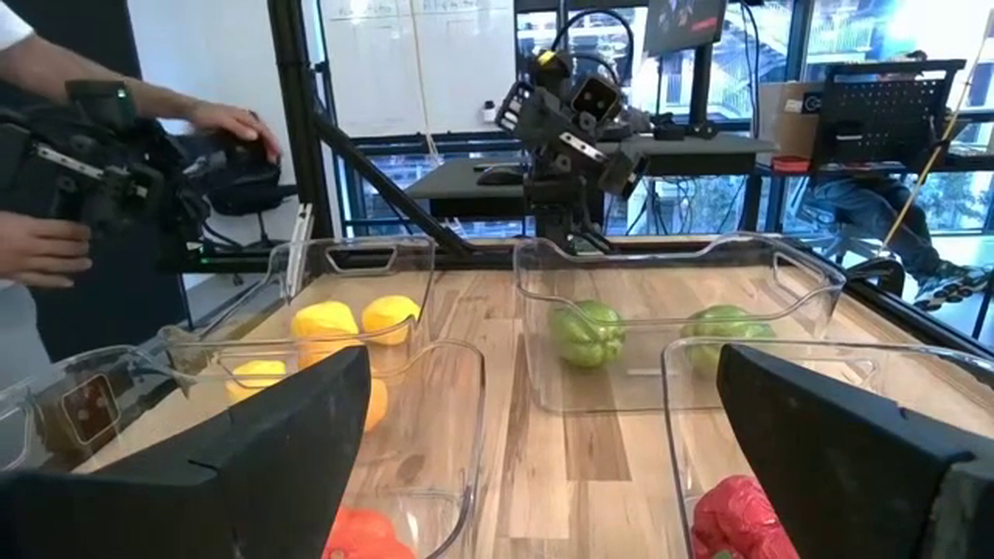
With respect to the gripper, is the green pepper at (x=584, y=326) located on the left or on the right? Right
How far forward of the tool tip is the green pepper at (x=584, y=326), along the tool axis? A rough figure will do. Write numbers in words. Three hundred eleven millimetres
